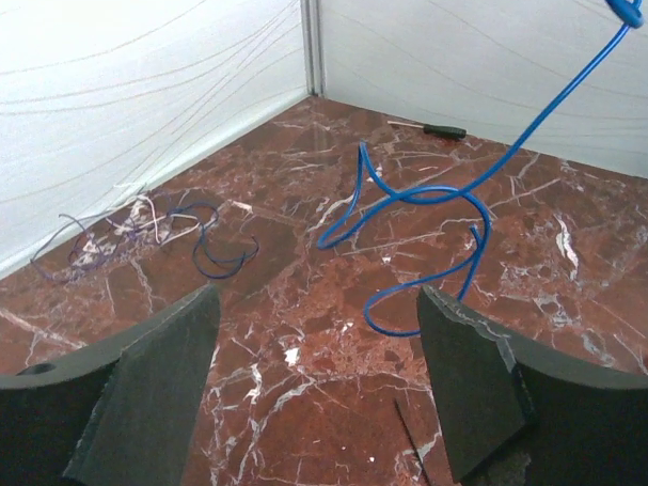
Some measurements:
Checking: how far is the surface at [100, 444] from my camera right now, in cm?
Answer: Roughly 7.0 cm
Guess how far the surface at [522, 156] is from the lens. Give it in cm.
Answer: Roughly 66.9 cm
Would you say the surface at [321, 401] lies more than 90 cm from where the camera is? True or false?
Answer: False
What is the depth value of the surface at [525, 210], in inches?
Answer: Roughly 22.4 in
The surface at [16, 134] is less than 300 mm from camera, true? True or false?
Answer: False
